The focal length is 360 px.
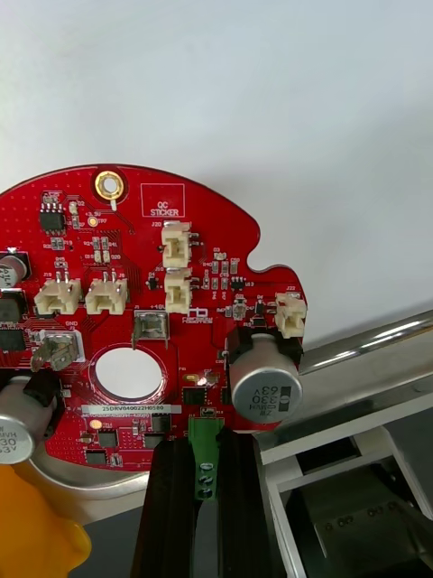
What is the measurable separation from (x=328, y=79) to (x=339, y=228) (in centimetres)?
6.2

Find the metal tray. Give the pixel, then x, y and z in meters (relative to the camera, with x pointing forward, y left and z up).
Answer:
(379, 349), at (0.183, -0.089, -0.036)

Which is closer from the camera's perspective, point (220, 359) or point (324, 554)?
point (220, 359)

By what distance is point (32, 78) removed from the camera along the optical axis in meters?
0.129

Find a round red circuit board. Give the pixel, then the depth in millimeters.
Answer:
(136,297), 90 millimeters

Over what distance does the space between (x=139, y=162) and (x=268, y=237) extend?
0.065 meters

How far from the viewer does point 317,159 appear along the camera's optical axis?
0.498ft

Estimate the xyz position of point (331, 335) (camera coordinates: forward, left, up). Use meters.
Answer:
(0.186, -0.065, -0.029)

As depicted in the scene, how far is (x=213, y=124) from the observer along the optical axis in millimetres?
142

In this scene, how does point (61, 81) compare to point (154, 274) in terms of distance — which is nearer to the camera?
point (154, 274)

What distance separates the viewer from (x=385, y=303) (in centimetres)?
18.3

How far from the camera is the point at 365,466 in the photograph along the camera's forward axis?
1.545 feet

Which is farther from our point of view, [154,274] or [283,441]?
[283,441]

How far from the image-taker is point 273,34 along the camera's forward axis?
0.434 ft

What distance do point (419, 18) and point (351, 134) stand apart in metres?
0.047

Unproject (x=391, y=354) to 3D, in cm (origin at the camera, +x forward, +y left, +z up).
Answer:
(18.0, -9.4, -3.8)

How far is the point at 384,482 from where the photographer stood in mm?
442

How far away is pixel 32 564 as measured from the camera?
20.8cm

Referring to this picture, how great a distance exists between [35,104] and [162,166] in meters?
0.052
